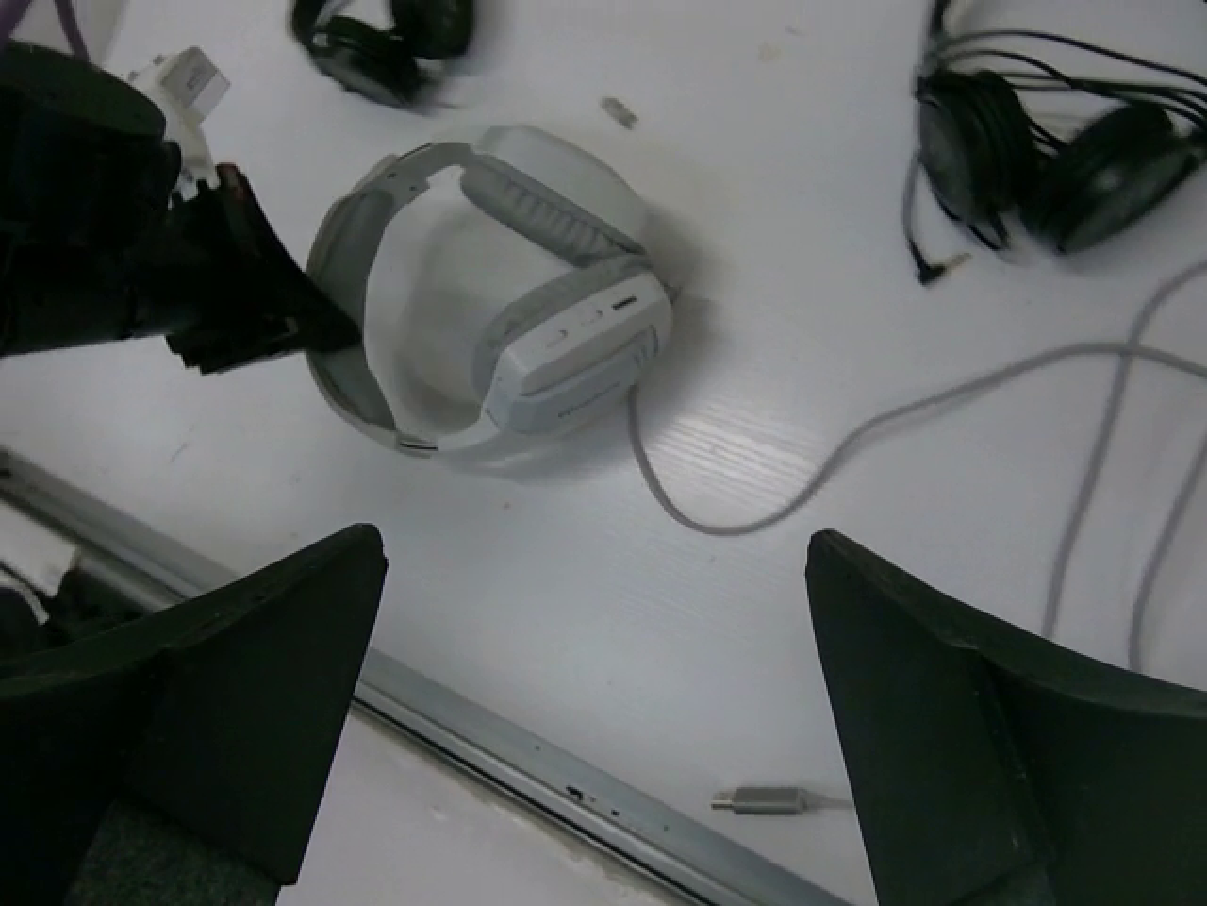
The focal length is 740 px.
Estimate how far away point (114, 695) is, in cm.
7.1
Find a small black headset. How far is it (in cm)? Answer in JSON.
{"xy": [991, 161], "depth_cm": 33.7}
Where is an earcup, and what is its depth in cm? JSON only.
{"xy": [572, 287], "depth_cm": 36.9}
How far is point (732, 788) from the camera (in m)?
0.39
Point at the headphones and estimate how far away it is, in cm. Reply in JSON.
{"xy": [370, 61], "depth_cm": 49.4}
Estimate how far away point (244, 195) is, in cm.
38.7
